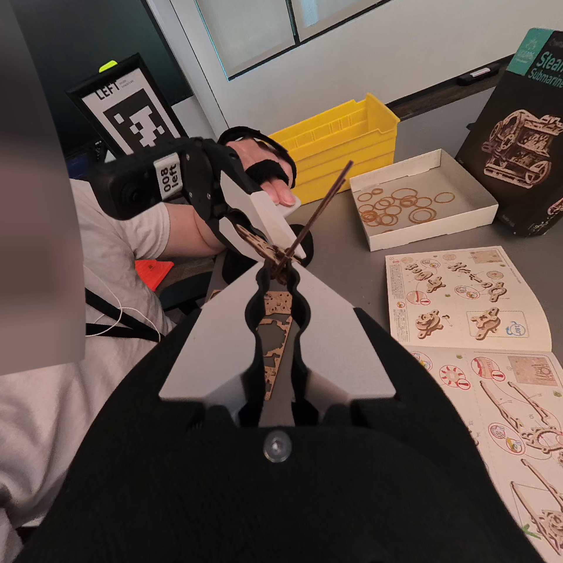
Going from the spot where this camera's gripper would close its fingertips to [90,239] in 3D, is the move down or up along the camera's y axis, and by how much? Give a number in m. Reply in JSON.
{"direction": "up", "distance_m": 0.049}

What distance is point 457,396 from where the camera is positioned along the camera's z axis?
0.23m

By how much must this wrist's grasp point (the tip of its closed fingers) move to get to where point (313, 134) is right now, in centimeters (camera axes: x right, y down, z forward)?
(8.3, -35.7, 44.2)

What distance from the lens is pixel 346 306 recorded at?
0.315 feet

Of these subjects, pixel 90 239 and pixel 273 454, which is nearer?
pixel 273 454

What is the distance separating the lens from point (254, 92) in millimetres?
2340

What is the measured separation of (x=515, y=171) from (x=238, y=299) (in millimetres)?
405

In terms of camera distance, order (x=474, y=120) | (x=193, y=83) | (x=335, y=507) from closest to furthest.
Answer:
(x=335, y=507), (x=474, y=120), (x=193, y=83)

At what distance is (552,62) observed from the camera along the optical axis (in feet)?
0.87

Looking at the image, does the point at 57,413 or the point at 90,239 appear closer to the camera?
the point at 57,413

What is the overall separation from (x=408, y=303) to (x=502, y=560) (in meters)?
0.28

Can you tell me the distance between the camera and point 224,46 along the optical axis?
214.1cm

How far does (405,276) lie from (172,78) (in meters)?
1.42

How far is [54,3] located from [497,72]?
317.2 cm

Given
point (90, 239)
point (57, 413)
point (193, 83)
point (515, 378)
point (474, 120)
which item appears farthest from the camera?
point (193, 83)

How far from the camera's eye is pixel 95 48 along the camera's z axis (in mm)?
1037

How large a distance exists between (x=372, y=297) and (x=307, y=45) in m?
2.75

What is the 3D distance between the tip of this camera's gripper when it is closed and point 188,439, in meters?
0.11

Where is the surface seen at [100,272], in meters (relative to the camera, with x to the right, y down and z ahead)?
(-0.271, -0.013, 0.354)

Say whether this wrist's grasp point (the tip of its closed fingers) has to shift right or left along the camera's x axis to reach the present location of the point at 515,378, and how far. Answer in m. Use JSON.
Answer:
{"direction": "right", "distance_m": 0.225}

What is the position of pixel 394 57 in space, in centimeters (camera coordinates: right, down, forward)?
(102.2, -202.9, 214.1)

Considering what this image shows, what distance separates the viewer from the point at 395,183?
0.47 meters

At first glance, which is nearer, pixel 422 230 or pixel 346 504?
pixel 346 504

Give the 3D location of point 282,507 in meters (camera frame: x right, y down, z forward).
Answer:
(0.000, 0.040, 0.042)

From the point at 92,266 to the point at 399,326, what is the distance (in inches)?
16.94

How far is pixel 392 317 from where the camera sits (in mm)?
290

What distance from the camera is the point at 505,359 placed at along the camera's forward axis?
236 millimetres
